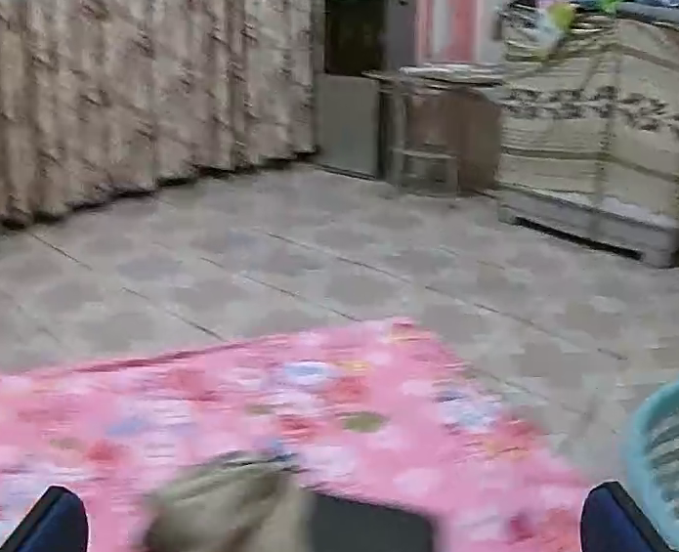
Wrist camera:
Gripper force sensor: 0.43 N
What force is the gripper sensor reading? 0.43 N
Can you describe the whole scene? A pink flowered cloth fills the foreground, with a blurry beige item and a dark flat item at its near edge and part of a light blue slatted basket to the right. Behind it is a tiled floor, with a patterned curtain on the left, a small stand at the back and a piece of furniture draped in a cream patterned cover on the right. Two dark gripper tips show at the bottom corners.
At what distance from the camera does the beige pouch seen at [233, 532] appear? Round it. About 26 centimeters.
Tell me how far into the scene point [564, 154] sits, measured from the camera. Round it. Point [564, 154] sits about 207 centimeters away.
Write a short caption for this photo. A bright floral cloth is spread out in a tiled room with a long patterned curtain.
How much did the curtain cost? The photo can't tell me what the curtain cost.
